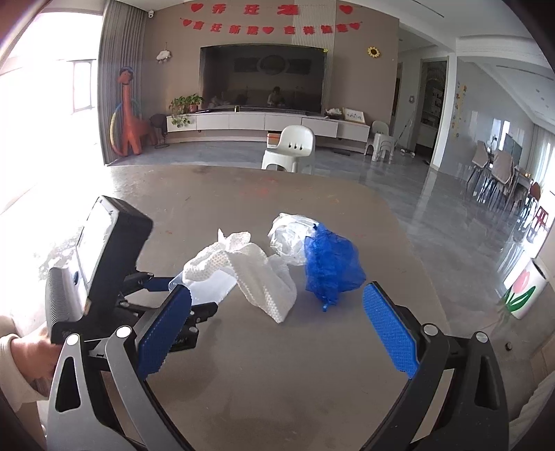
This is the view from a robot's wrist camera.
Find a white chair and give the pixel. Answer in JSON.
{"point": [294, 145]}

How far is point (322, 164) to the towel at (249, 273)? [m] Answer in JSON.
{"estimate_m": 2.09}

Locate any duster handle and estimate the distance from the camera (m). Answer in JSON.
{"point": null, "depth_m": null}

